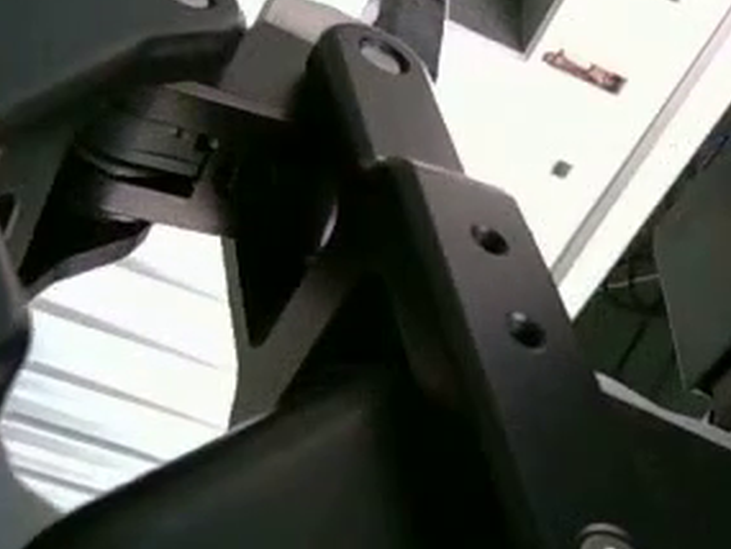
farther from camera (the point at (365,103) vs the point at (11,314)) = point at (365,103)
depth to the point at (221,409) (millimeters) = 484
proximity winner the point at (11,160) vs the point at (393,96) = point at (11,160)
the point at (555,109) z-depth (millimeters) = 361
